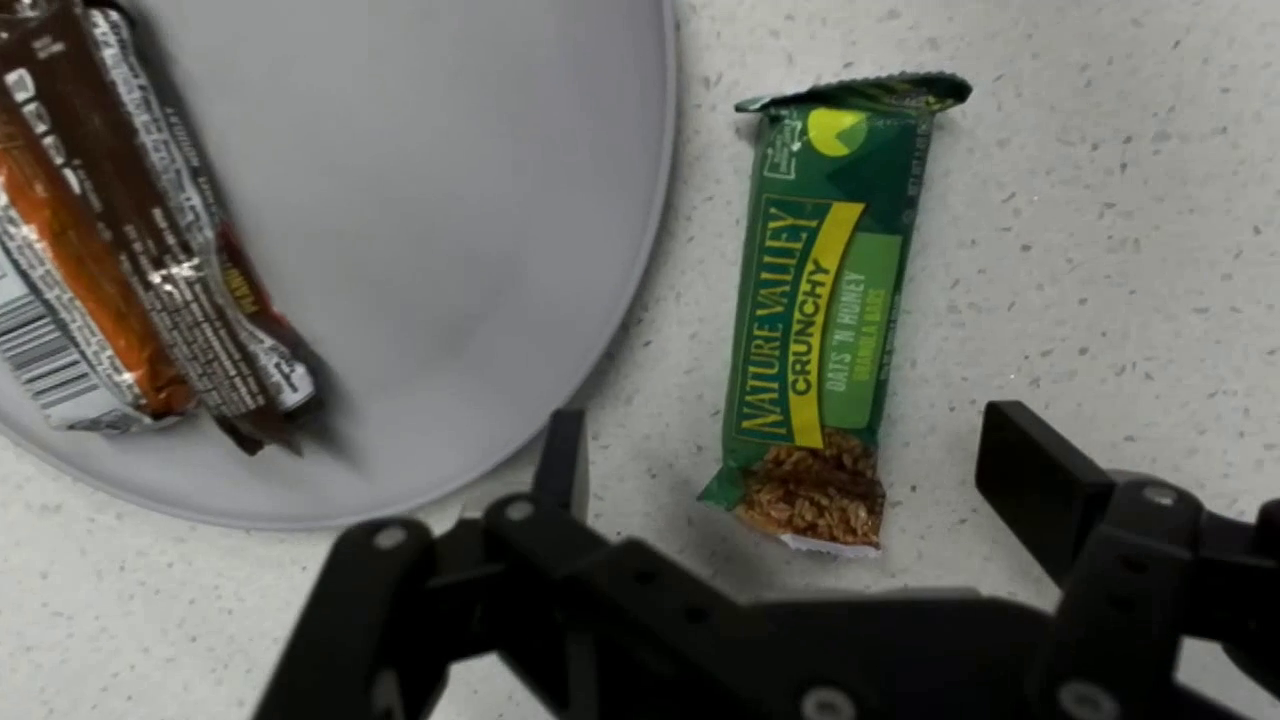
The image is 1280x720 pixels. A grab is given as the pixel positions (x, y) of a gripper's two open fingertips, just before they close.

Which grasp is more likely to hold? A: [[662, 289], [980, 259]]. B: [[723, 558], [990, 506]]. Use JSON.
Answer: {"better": "A", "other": "off_balance"}

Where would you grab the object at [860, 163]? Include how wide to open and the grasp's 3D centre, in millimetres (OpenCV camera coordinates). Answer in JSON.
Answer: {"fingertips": [[697, 307], [924, 332]], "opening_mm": 63, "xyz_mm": [46, -9, 205]}

